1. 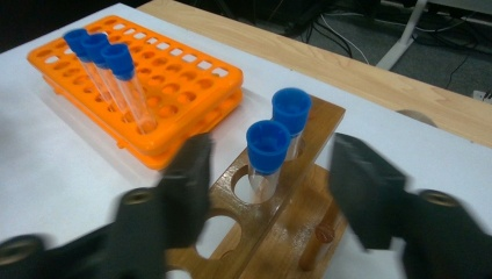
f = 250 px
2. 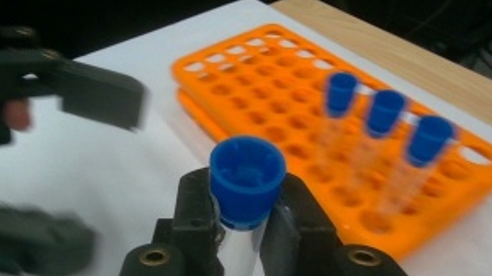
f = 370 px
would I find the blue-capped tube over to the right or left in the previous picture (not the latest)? left
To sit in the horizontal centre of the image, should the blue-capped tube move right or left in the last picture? left
